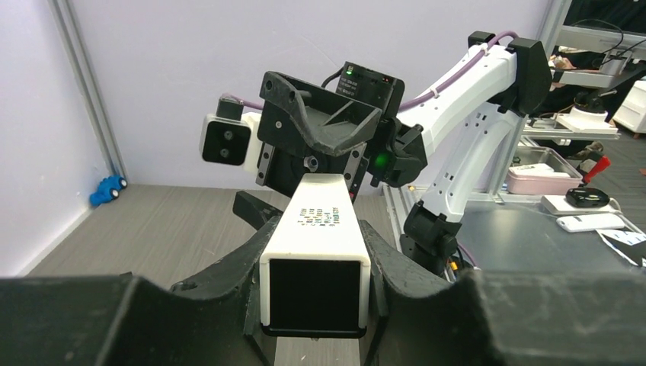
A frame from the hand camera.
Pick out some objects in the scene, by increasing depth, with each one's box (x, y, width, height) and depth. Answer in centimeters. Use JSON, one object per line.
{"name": "white handheld device", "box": [556, 214, 69, 19], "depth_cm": 76.0}
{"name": "blue toy", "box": [90, 175, 37, 32], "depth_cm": 80.9}
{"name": "red plastic object", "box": [584, 156, 27, 28], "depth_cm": 85.8}
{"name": "pink plastic bin", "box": [506, 146, 77, 49], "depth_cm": 88.0}

